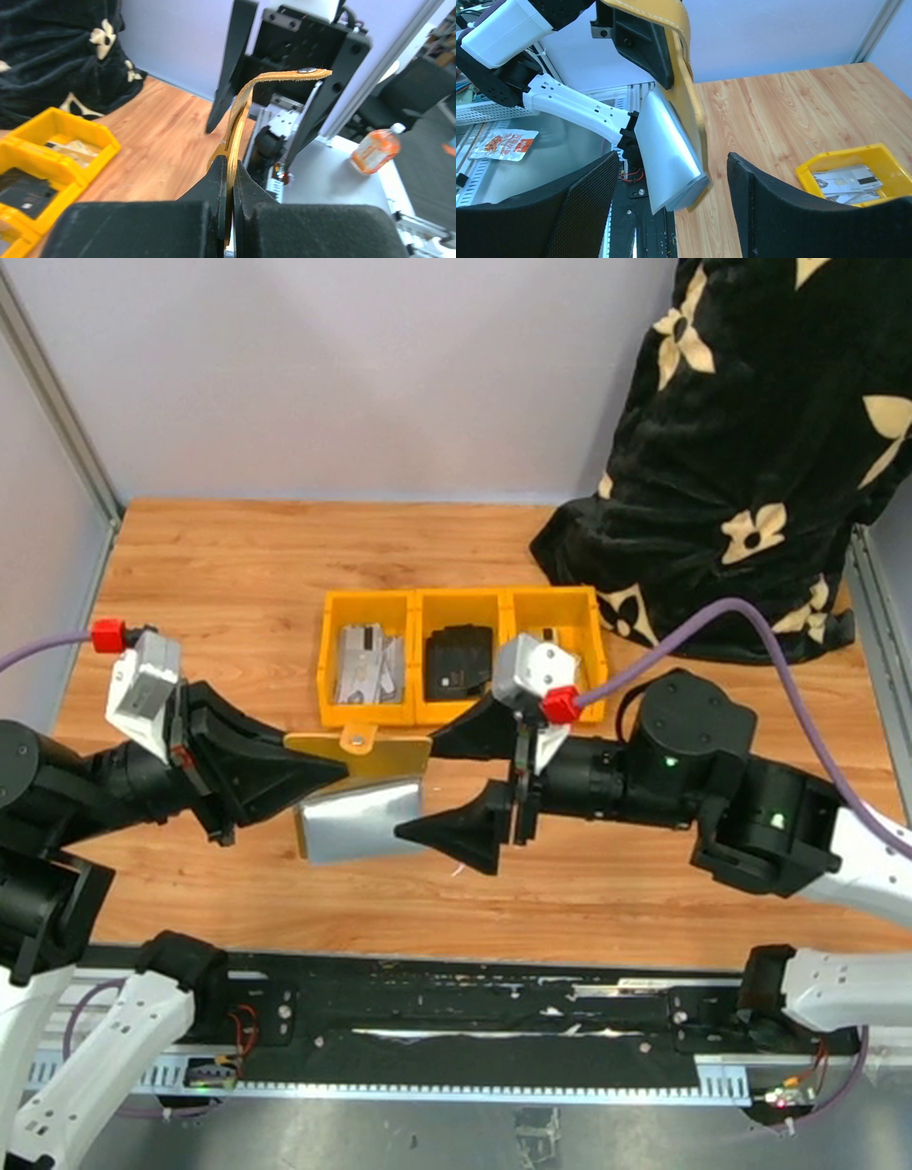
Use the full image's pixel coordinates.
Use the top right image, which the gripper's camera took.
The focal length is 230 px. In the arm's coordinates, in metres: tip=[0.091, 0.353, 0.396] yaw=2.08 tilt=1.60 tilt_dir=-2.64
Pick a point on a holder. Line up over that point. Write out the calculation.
Holder: pixel (684, 64)
Going straight down, the gripper lands at: (675, 176)
Error right in the image ≈ 0.010 m
Error up in the image ≈ 0.038 m
Image right, in the arm's axes = (cos(yaw), sin(yaw)) = (cos(2.08), sin(2.08)) = (-0.487, 0.873)
Image up, in the arm's axes = (-sin(yaw), cos(yaw)) = (-0.873, -0.487)
Move = error right * image right + error up * image up = 0.010 * (-0.487, 0.873) + 0.038 * (-0.873, -0.487) = (-0.038, -0.010) m
Target = tip + move = (0.091, 0.353) + (-0.038, -0.010) = (0.053, 0.343) m
Length of the move = sqrt((-0.038)^2 + (-0.010)^2) = 0.039 m
Already lined up (within 0.02 m)? 0.039 >= 0.02, so no
